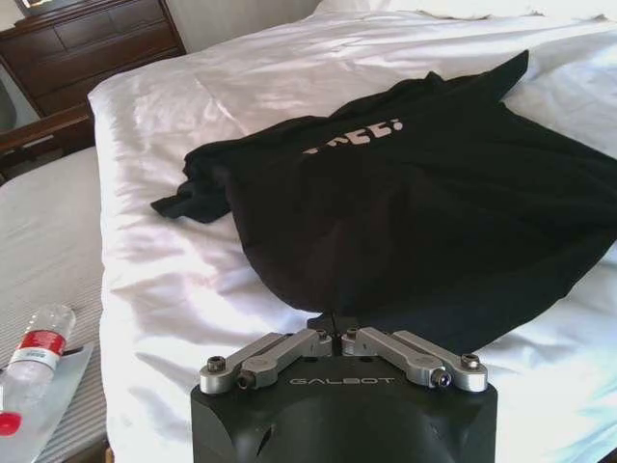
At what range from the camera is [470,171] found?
499mm

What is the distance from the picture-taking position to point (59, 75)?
261.6 centimetres

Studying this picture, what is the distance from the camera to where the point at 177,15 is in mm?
3141

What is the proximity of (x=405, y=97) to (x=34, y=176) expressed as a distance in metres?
1.396

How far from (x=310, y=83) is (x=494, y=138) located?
20.08 inches

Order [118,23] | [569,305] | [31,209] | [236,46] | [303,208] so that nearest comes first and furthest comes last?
[569,305]
[303,208]
[31,209]
[236,46]
[118,23]

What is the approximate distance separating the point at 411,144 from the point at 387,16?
935 millimetres

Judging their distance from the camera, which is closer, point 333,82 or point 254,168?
point 254,168

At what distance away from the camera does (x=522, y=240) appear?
1.274ft

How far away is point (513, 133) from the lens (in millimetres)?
543

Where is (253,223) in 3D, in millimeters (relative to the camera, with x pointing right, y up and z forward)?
(-74, 17, 491)

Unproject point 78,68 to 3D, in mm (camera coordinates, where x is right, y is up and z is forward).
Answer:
(-1630, 1177, 2646)

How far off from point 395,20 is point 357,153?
0.867 metres

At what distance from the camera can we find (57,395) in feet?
1.841

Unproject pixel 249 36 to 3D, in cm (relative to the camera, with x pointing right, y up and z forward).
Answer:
(-26.2, 85.6, 161.5)

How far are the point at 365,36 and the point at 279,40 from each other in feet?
1.386

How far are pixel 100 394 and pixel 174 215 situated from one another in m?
0.286

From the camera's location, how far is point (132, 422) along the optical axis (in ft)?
1.103

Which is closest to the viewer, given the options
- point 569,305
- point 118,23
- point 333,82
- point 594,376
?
point 594,376

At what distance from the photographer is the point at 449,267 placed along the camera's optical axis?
37.9 cm

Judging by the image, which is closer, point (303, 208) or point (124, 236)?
point (303, 208)

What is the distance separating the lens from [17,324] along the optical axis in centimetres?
74.0

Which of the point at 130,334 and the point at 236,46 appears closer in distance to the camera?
the point at 130,334
